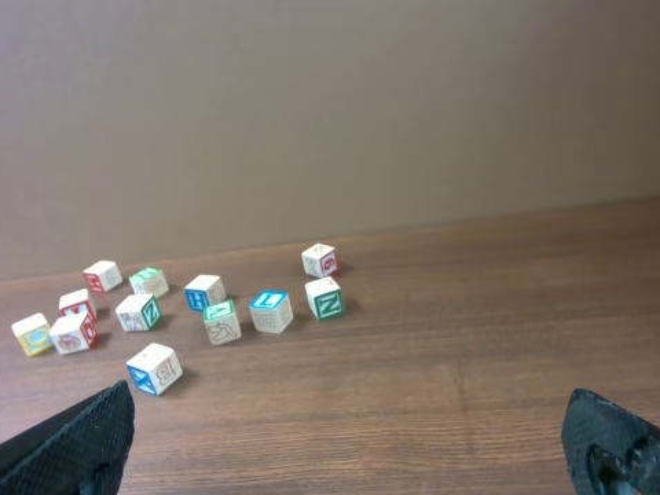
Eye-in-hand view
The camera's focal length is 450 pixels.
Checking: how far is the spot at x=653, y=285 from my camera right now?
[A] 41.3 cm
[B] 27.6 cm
[A]

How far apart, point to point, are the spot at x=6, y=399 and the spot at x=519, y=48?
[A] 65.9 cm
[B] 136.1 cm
[A]

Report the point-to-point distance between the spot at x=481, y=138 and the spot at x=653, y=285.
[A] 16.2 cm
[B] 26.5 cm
[B]

